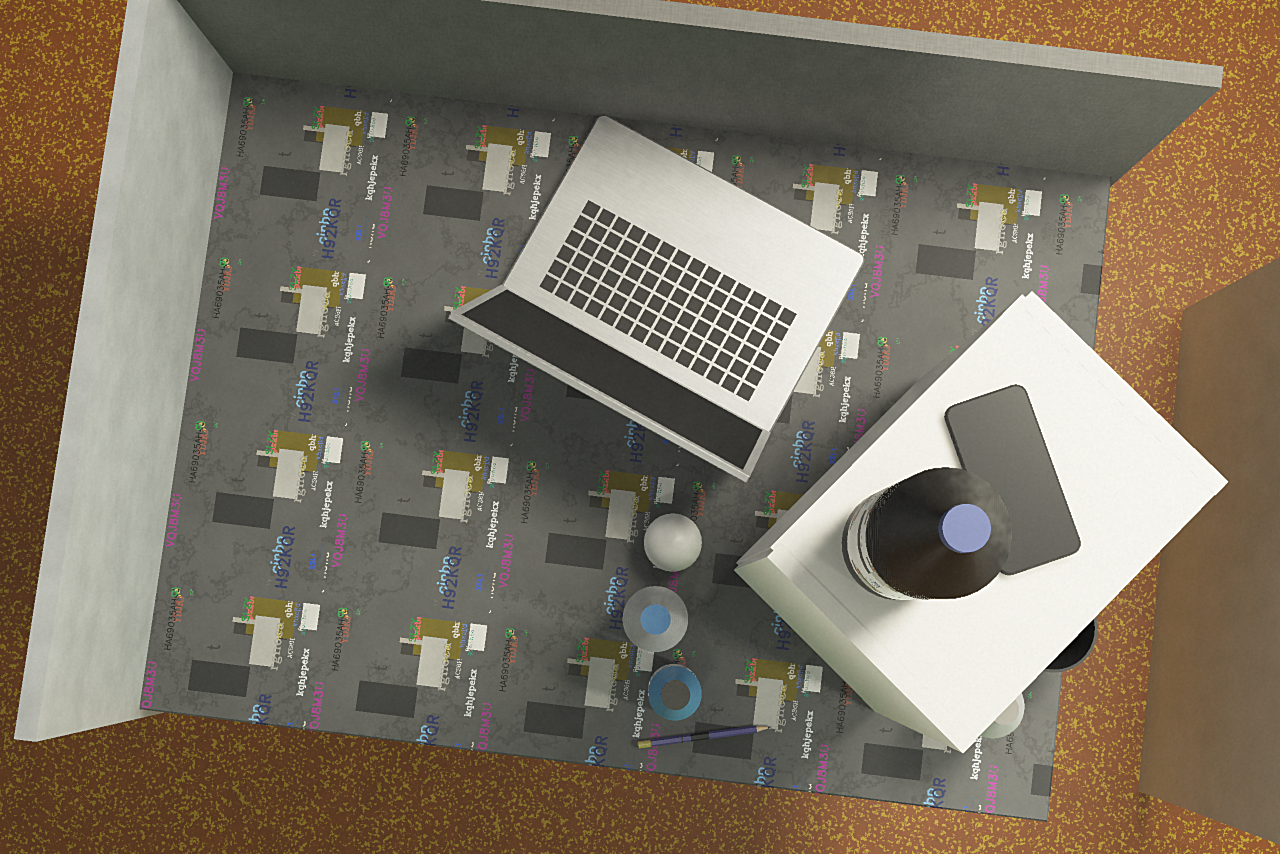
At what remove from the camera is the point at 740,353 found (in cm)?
197.9

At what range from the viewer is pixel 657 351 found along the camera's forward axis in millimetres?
1979

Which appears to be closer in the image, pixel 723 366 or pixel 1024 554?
pixel 1024 554

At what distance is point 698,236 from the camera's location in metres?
1.993

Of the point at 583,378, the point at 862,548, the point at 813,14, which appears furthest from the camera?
the point at 813,14

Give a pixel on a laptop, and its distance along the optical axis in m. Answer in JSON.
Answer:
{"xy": [669, 296], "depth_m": 1.986}

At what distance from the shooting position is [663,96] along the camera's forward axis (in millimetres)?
1910

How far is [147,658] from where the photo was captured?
6.435 ft

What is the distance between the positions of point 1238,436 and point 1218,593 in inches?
8.51

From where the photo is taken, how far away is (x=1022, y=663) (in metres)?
1.420

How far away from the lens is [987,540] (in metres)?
1.119

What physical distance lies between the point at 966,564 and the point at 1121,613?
170.0 centimetres

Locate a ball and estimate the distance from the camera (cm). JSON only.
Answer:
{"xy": [672, 542], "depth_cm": 190.9}

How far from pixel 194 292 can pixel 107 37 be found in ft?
3.465

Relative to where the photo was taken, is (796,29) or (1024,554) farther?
(796,29)

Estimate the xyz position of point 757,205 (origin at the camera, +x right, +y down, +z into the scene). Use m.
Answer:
(0.130, -0.245, 1.996)

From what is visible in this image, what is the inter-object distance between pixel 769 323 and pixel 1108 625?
1052 mm

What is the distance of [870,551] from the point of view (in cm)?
125.8

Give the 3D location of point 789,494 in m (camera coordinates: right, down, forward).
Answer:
(0.164, 0.074, 1.977)
